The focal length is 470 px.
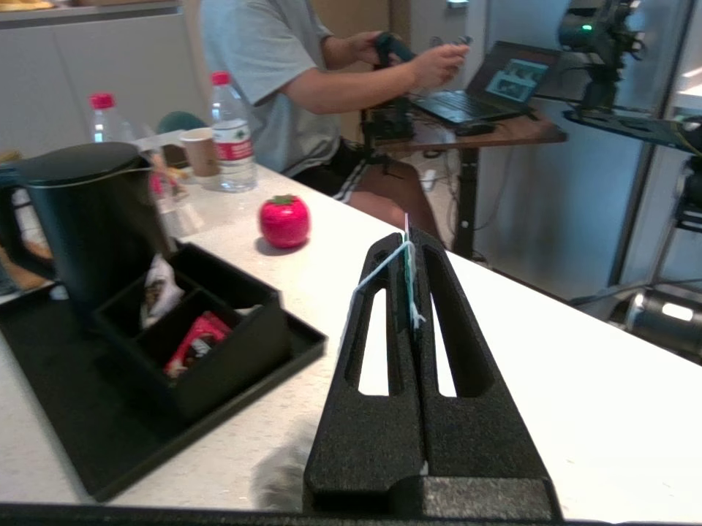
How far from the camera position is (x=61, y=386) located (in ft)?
1.61

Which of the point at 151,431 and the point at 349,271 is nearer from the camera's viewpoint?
the point at 151,431

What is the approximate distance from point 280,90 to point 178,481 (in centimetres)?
101.0

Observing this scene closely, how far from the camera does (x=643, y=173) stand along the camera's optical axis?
140.8 centimetres

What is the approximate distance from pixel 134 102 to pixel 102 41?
256 millimetres

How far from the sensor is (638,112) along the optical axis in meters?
1.33

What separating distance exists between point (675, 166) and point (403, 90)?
862mm

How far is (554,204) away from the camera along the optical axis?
167.8 cm

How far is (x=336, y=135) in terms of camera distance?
1484 mm

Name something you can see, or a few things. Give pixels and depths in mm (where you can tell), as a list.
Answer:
- kettle (86, 218): 495 mm
- string (411, 263)

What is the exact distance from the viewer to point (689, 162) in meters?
1.06

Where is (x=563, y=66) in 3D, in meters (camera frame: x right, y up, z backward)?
(0.604, 0.559, -1.313)

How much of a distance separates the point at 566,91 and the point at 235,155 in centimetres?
98.5

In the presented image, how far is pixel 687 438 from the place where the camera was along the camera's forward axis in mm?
370

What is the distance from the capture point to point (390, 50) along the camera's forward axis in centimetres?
123.6

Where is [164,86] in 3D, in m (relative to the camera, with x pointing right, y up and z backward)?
(-0.835, 0.791, -2.138)

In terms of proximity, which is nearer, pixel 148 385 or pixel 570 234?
pixel 148 385

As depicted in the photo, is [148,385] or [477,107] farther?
[477,107]
